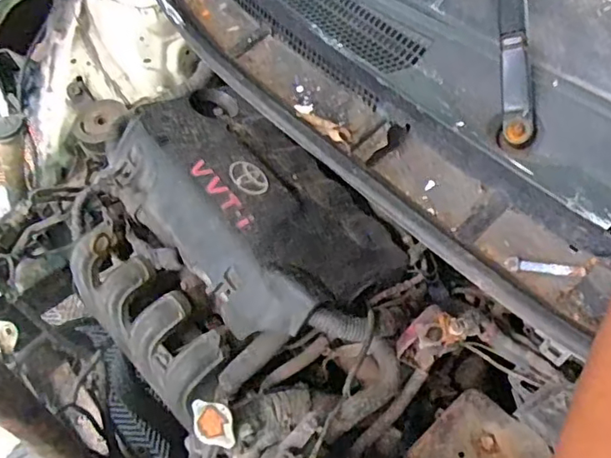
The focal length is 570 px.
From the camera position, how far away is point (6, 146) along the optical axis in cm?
91.4

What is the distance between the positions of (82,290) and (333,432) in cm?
41.6

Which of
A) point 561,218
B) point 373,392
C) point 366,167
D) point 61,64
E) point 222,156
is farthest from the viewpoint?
point 61,64

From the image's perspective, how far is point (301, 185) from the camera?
2.657 ft

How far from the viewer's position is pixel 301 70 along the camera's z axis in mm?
714

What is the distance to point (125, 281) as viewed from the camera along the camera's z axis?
0.82 meters

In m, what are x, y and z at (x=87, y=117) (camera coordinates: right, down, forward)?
(-0.365, -0.187, 0.955)

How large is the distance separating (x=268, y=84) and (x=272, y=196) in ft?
0.48

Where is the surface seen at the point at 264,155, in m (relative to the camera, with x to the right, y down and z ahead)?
(-0.060, -0.108, 0.834)

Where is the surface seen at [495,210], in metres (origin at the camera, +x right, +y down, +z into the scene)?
(0.195, -0.019, 0.585)

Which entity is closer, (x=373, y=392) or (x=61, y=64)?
(x=373, y=392)

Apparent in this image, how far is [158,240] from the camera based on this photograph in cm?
82.2

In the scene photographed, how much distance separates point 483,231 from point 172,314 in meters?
0.43

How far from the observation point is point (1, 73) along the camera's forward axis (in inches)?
41.28

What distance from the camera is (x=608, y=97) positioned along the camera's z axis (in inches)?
22.48

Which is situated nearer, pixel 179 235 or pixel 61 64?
pixel 179 235

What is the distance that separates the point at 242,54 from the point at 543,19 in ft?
1.17

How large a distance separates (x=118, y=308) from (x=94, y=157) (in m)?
0.31

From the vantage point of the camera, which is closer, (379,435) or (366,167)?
(366,167)

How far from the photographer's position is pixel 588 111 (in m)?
0.57

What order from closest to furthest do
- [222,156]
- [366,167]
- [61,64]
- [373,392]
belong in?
[366,167] → [373,392] → [222,156] → [61,64]

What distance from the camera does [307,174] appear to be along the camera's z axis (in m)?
0.83

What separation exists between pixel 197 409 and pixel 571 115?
500 millimetres
